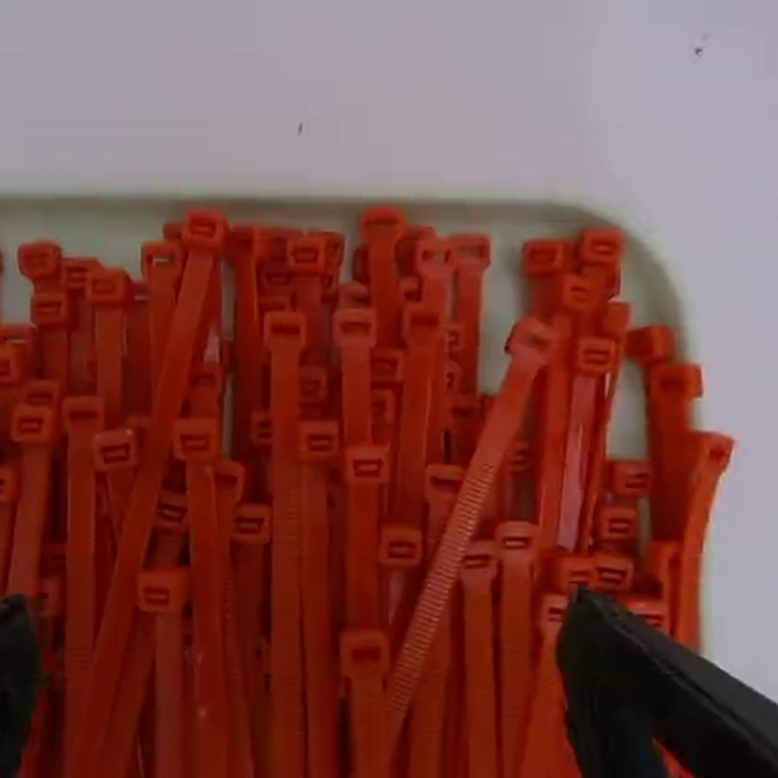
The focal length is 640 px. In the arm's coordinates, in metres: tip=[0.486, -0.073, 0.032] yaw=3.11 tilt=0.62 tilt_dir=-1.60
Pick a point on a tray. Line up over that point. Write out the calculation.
Tray: pixel (89, 208)
Spot straight below the gripper: (300, 590)
Offset right in the image: about -0.050 m
Offset up in the image: about 0.086 m
Image right, in the arm's axes = (cos(yaw), sin(yaw)) = (cos(3.11), sin(3.11)) = (-1.000, 0.032)
Image up, in the arm's axes = (-sin(yaw), cos(yaw)) = (-0.032, -1.000)
Move = offset right * image right + offset up * image up = -0.050 * (-1.000, 0.032) + 0.086 * (-0.032, -1.000) = (0.047, -0.088) m
Goal = tip + move = (0.486, -0.073) + (0.047, -0.088) = (0.533, -0.161) m
Distance to move = sqrt(0.047^2 + (-0.088)^2) = 0.100 m
Already lined up (within 0.02 m)? 0.100 >= 0.02, so no
